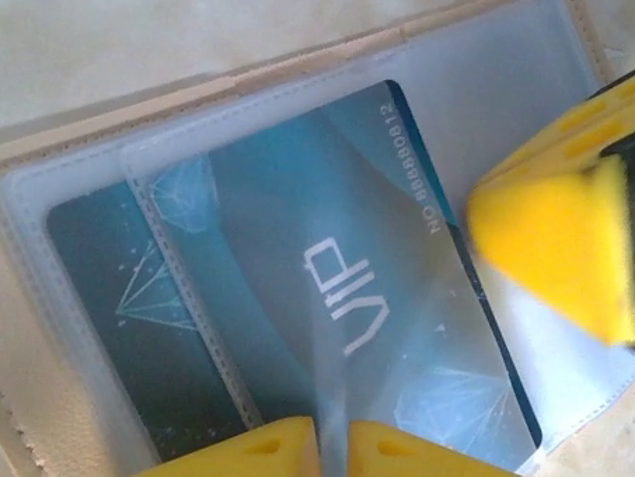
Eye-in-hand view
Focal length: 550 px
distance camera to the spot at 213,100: 11cm
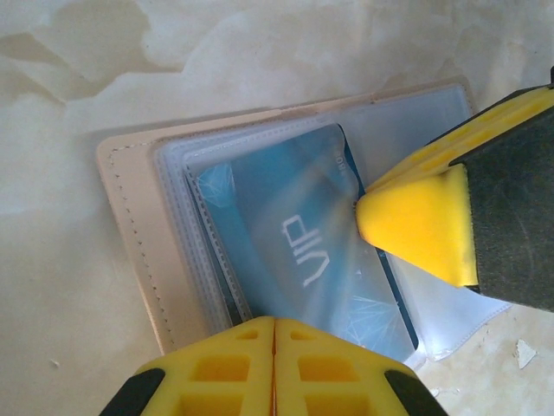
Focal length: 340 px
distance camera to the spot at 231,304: 9cm
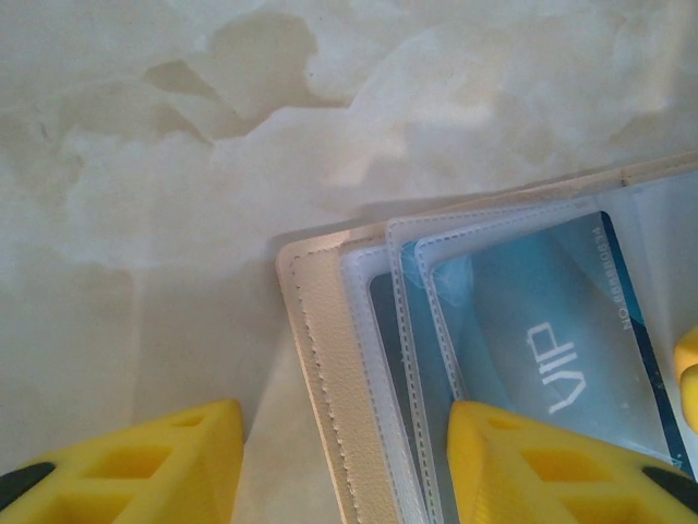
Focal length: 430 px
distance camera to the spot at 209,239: 10cm
